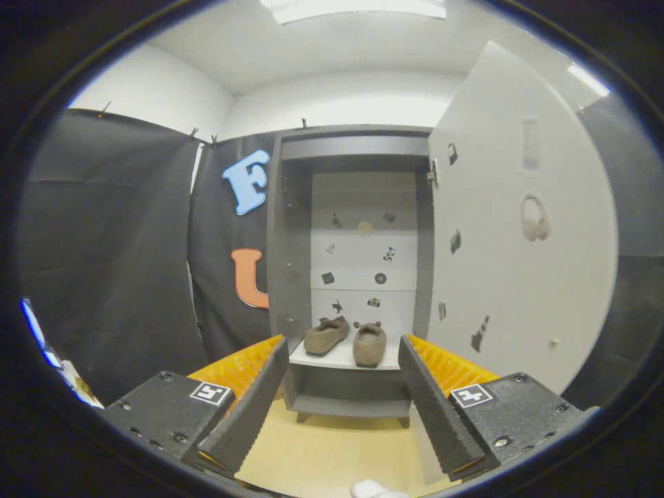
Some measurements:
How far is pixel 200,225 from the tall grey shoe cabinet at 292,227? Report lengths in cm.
66 cm.
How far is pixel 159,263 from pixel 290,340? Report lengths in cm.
73 cm.
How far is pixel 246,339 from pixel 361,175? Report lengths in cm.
93 cm.
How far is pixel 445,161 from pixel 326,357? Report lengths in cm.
57 cm.
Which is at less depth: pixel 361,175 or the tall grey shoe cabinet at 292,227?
The tall grey shoe cabinet at 292,227.
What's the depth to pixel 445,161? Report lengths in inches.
13 in.
